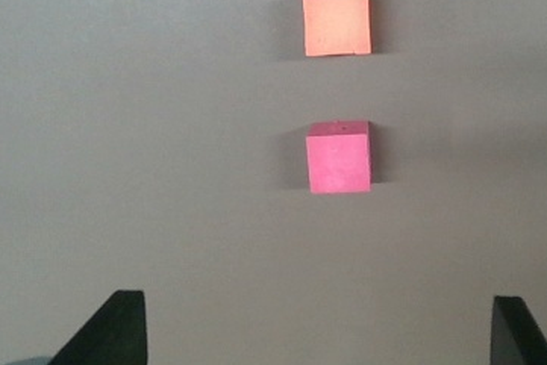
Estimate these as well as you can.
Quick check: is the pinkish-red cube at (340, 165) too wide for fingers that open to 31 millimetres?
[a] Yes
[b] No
a
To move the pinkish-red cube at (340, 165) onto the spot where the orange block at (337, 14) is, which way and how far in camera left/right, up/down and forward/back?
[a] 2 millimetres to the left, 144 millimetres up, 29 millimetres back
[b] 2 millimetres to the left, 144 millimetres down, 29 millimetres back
a
